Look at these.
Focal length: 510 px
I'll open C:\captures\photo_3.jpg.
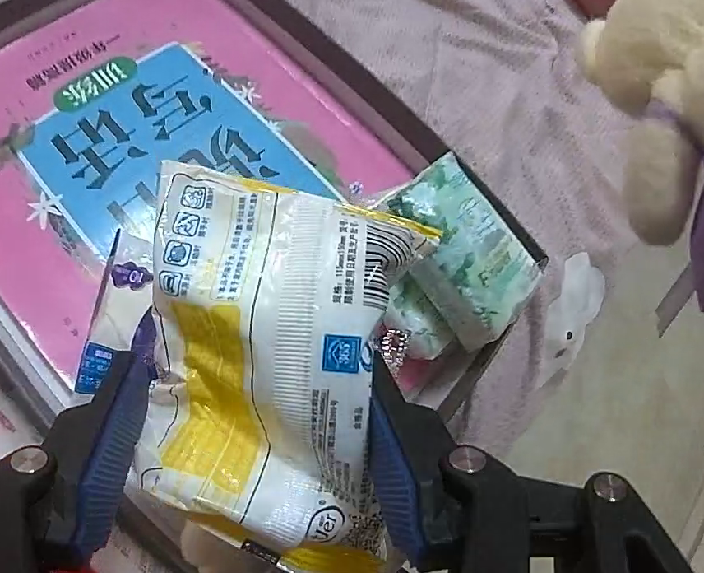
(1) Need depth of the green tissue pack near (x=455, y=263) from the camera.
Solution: It's about 20.9 centimeters away.
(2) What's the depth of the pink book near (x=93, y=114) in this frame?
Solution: 22.2 centimeters.
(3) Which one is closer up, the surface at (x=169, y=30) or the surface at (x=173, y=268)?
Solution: The surface at (x=173, y=268) is nearer.
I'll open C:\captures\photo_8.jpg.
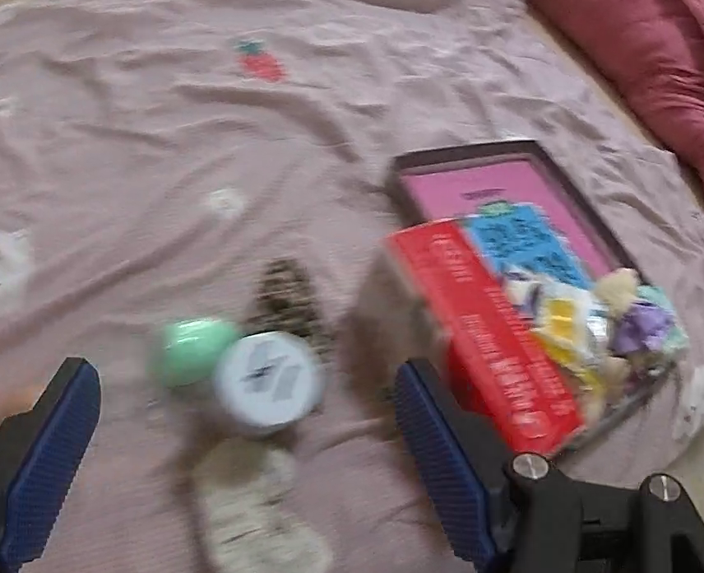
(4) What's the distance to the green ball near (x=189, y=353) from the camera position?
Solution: 30.6 centimeters or so.
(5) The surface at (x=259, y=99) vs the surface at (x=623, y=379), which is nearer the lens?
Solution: The surface at (x=623, y=379) is the nearer one.
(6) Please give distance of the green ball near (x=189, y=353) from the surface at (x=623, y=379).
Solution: I get 34.2 centimeters.
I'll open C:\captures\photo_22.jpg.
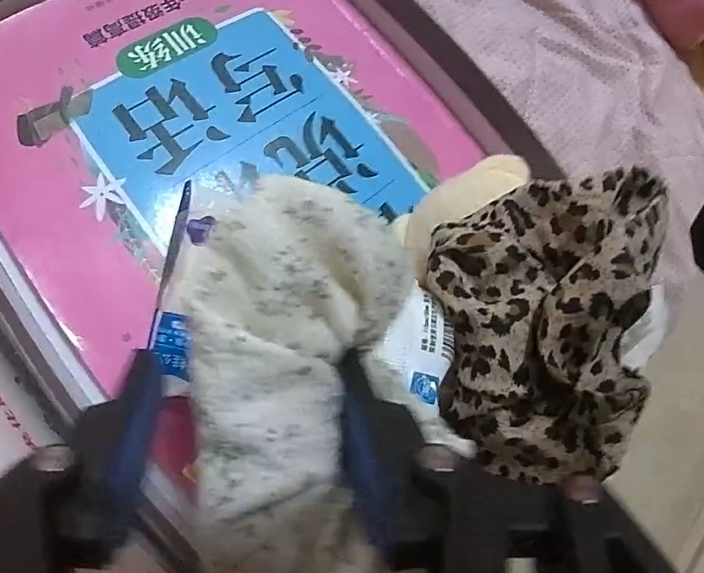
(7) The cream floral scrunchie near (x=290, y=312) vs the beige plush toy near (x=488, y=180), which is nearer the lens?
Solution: The cream floral scrunchie.
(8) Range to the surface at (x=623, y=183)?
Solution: The camera is 14.1 centimeters from the surface at (x=623, y=183).
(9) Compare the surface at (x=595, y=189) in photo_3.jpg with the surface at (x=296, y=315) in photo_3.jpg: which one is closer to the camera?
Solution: That's the surface at (x=296, y=315) in photo_3.jpg.
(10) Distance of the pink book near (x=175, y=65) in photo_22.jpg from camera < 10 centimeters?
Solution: no
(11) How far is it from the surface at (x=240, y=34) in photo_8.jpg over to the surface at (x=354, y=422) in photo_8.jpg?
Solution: ~49.0 centimeters
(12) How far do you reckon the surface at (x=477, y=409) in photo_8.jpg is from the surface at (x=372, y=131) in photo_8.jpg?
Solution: It comes to 33.5 centimeters.
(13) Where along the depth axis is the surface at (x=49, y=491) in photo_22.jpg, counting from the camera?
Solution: Somewhere near 6.5 centimeters.
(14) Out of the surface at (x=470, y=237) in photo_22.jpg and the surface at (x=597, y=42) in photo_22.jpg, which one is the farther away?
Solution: The farther one is the surface at (x=597, y=42) in photo_22.jpg.
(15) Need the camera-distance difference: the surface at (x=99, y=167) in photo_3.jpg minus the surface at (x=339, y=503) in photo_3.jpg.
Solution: Approximately 11.1 centimeters.
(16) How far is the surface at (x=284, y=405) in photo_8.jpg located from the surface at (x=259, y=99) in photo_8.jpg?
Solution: Straight line: 37.1 centimeters.
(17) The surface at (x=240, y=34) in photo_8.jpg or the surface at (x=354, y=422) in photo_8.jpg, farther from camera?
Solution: The surface at (x=240, y=34) in photo_8.jpg sits farther back.
